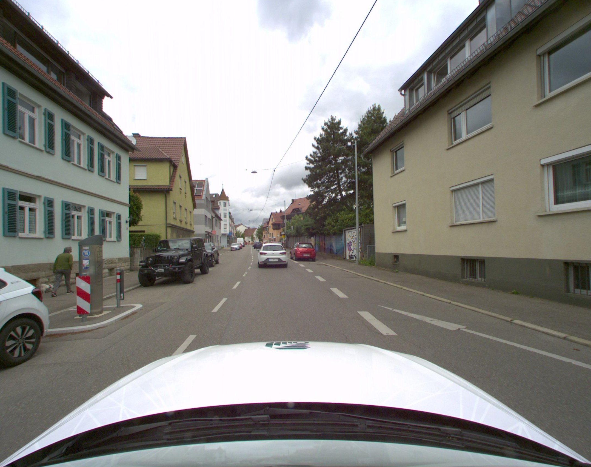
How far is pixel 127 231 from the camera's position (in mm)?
14268

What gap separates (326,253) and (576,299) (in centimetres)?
1988

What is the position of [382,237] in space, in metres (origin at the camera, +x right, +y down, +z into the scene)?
(4.81, 0.23, 15.06)

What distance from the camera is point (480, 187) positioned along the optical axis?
9032mm

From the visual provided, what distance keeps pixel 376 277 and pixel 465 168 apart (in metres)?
5.15

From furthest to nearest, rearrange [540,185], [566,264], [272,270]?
[272,270] > [540,185] > [566,264]

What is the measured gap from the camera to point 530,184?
24.2 ft

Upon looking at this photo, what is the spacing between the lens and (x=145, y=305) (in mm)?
6748

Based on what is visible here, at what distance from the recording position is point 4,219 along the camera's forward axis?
7354mm

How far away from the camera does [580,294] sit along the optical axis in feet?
20.8

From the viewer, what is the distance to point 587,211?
622 cm

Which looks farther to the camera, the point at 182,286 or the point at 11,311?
the point at 182,286

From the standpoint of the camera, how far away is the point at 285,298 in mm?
7195

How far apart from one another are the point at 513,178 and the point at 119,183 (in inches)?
644

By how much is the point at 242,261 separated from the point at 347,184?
421 inches

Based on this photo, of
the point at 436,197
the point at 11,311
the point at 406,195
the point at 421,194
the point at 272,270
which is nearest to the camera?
the point at 11,311

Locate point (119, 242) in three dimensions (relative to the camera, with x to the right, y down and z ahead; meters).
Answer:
(-9.21, 0.47, 13.44)

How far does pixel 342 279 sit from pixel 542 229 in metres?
6.17

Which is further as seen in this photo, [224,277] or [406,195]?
[406,195]

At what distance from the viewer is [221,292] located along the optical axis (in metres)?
8.08

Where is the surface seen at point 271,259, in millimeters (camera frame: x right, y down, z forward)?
(-1355, 1453, 14619)

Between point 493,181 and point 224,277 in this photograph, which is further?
point 224,277

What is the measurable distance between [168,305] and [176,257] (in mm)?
4140
